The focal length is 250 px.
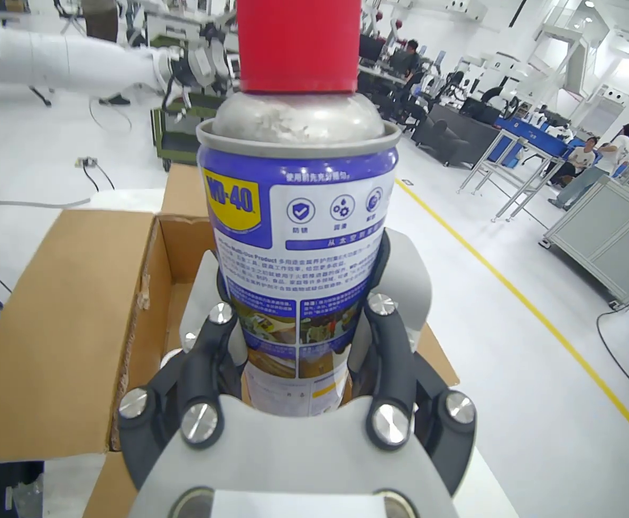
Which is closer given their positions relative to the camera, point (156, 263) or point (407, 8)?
point (156, 263)

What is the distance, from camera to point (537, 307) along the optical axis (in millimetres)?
1830

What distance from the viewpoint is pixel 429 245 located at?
2.044m

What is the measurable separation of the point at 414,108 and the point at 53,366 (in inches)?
207.71

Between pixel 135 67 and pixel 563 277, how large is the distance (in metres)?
3.222

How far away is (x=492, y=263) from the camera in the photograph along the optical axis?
210.1 centimetres

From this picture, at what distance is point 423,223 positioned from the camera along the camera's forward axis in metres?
2.265

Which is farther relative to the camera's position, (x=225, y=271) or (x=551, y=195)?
(x=551, y=195)

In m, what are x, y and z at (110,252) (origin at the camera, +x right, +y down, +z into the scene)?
(-0.263, -0.007, 0.304)

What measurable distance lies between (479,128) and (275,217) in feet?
14.256

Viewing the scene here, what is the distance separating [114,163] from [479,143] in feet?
14.043

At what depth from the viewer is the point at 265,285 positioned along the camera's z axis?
0.078 metres

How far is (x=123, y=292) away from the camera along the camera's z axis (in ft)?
0.903

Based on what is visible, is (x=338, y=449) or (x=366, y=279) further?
(x=366, y=279)

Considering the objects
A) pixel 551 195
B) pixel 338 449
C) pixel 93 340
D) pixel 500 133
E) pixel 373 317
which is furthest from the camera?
pixel 551 195

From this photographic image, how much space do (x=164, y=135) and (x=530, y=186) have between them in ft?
11.637

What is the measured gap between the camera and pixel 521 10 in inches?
148.68

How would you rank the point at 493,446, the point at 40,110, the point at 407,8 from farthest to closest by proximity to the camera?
1. the point at 407,8
2. the point at 40,110
3. the point at 493,446

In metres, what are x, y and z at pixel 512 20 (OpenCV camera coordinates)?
(3.457, -4.115, 3.900)

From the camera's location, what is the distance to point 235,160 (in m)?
0.061

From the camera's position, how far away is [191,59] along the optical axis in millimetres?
409

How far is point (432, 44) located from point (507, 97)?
2.998m

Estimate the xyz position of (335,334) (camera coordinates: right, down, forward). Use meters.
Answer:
(0.007, 0.028, 0.094)
